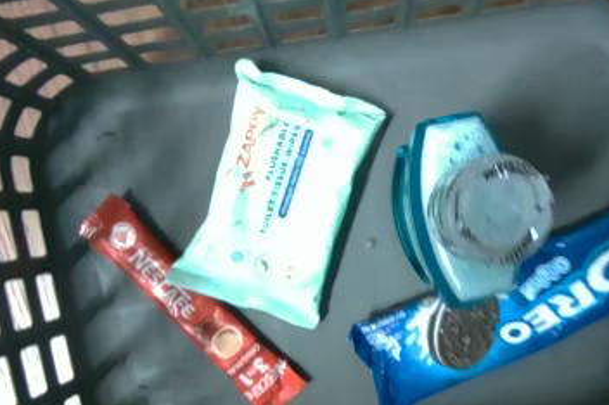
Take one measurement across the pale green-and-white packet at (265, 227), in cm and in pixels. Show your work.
Real size ≈ 12.6 cm
Edges: (241, 305), (311, 86)
Apparent size = sqrt((311 - 241)^2 + (305 - 86)^2) = 230 px
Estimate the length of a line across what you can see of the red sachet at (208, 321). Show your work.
Real size ≈ 15.4 cm
Edges: (97, 211), (288, 401)
Apparent size = sqrt((288 - 97)^2 + (401 - 211)^2) = 269 px
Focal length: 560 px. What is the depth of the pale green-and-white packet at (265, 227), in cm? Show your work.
Distance = focal length * real size / apparent size = 560 * 12.6 / 230 = 30.7 cm
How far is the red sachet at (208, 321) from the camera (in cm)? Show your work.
Distance = focal length * real size / apparent size = 560 * 15.4 / 269 = 32.1 cm
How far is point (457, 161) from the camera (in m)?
0.20
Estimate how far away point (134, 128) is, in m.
0.32
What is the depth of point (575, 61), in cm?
32.4
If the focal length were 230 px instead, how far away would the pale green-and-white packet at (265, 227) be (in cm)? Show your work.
Distance = focal length * real size / apparent size = 230 * 12.6 / 230 = 12.6 cm
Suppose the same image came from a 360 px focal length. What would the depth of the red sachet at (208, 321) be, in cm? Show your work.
Distance = focal length * real size / apparent size = 360 * 15.4 / 269 = 20.6 cm
